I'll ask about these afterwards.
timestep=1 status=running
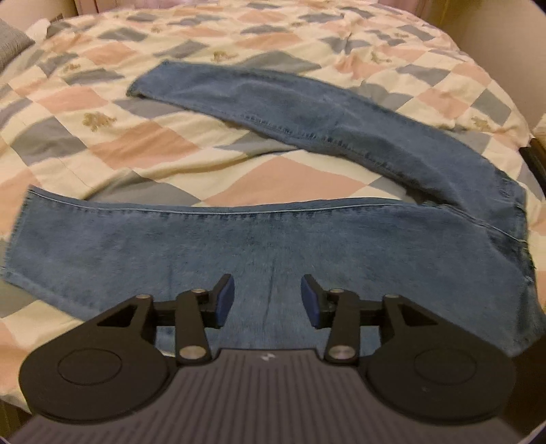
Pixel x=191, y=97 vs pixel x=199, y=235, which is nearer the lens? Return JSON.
{"value": "pixel x=199, y=235"}

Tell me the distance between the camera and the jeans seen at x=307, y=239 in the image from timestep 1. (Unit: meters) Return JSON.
{"value_m": 0.304}

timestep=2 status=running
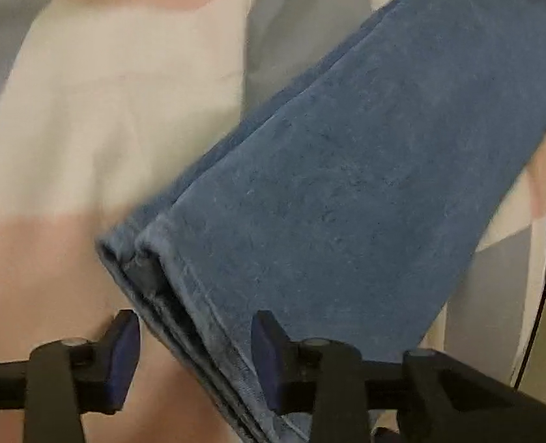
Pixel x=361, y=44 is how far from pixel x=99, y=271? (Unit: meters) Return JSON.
{"value_m": 0.240}

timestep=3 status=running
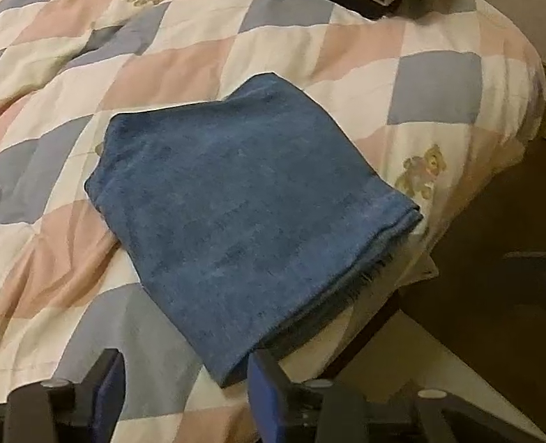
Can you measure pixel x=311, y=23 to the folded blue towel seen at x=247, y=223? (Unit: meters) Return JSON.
{"value_m": 0.390}

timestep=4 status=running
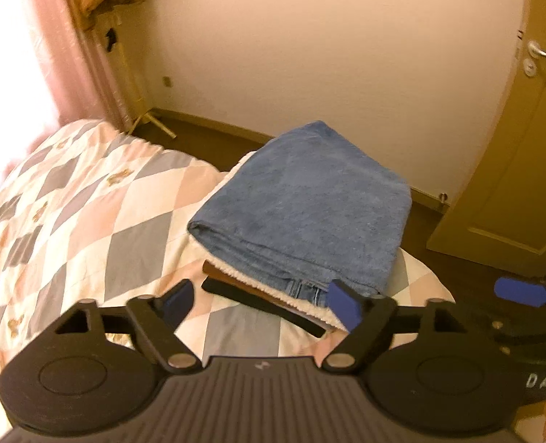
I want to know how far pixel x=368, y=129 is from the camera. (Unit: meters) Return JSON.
{"value_m": 1.212}

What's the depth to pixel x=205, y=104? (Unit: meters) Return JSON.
{"value_m": 1.644}

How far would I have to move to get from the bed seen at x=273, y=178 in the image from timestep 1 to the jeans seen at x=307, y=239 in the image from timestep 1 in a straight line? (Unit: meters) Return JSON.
{"value_m": 0.110}

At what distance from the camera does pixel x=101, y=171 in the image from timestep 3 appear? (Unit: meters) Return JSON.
{"value_m": 0.479}

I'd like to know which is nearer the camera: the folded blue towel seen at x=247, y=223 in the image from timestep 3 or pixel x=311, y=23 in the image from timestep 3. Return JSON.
{"value": "folded blue towel seen at x=247, y=223 in the image from timestep 3"}

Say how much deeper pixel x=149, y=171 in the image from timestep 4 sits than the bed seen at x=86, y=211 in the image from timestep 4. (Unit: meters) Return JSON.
{"value_m": 0.081}

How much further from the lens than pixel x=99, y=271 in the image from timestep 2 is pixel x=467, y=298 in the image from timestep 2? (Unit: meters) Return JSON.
{"value_m": 0.204}

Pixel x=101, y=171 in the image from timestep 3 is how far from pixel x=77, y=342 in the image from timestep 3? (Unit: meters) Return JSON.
{"value_m": 0.166}

